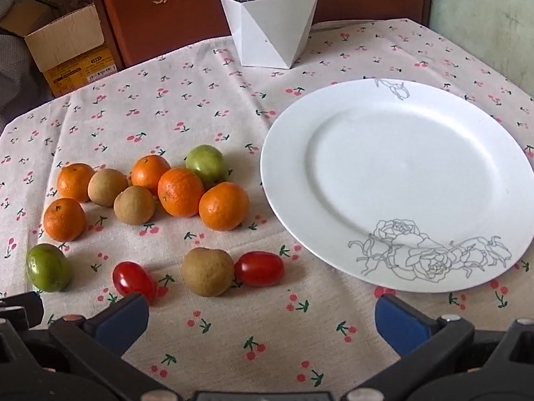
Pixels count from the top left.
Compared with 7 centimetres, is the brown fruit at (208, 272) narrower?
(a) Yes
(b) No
(a)
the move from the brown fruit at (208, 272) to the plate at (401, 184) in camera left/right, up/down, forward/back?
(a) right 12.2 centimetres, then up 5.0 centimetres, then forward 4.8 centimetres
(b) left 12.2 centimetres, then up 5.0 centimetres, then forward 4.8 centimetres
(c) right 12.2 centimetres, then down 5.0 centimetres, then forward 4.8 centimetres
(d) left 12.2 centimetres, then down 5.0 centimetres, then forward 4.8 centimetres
(a)
